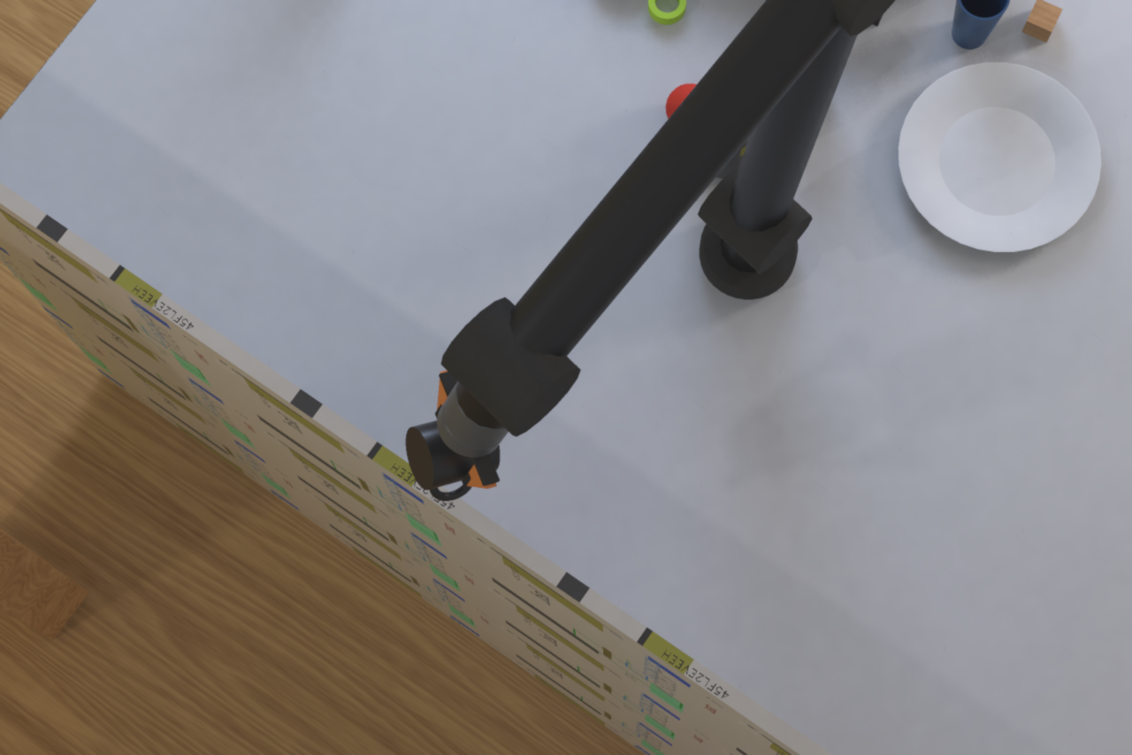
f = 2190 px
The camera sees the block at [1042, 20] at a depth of 2.78m.
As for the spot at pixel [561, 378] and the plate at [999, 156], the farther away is the plate at [999, 156].
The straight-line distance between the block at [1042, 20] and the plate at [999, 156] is 0.18m.
